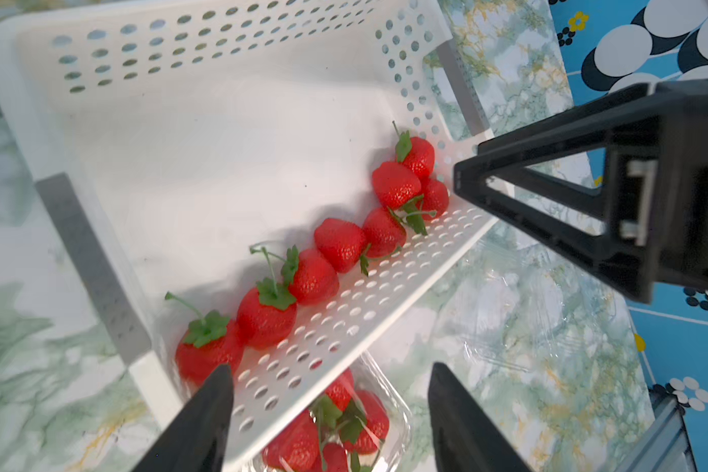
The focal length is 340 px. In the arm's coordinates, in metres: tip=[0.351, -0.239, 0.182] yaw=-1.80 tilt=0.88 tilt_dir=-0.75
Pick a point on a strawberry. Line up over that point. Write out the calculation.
Strawberry: pixel (211, 345)
Going straight down, the gripper lands at: (204, 331)
Gap right in the picture ~ 0.004 m
Gap up in the picture ~ -0.007 m
Picture right, in the arm's axes = (cos(yaw), sin(yaw)) = (cos(-1.80), sin(-1.80)) = (-0.227, -0.974)
Picture up, in the arm's axes = (-sin(yaw), cos(yaw)) = (0.974, -0.227)
Move = gap right * picture right + gap up * picture up = 0.004 * (-0.227, -0.974) + (-0.007) * (0.974, -0.227) = (-0.008, -0.002) m
Target = tip + move = (0.351, -0.239) + (-0.008, -0.002) = (0.343, -0.241) m
Distance to move = sqrt((-0.008)**2 + (-0.002)**2) = 0.008 m
Lined up before the move (within 0.02 m)? 0.008 < 0.02, so yes
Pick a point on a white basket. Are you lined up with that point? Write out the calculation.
White basket: pixel (222, 135)
Going straight down, the gripper lands at: (204, 331)
Gap right in the picture ~ 0.006 m
Gap up in the picture ~ 0.131 m
Picture right, in the arm's axes = (cos(yaw), sin(yaw)) = (cos(-1.80), sin(-1.80)) = (-0.227, -0.974)
Picture up, in the arm's axes = (-sin(yaw), cos(yaw)) = (0.974, -0.227)
Move = gap right * picture right + gap up * picture up = 0.006 * (-0.227, -0.974) + 0.131 * (0.974, -0.227) = (0.126, -0.036) m
Target = tip + move = (0.351, -0.239) + (0.126, -0.036) = (0.477, -0.275) m
Distance to move = sqrt(0.126**2 + (-0.036)**2) = 0.131 m
Lined up (within 0.02 m)? 0.131 >= 0.02, so no
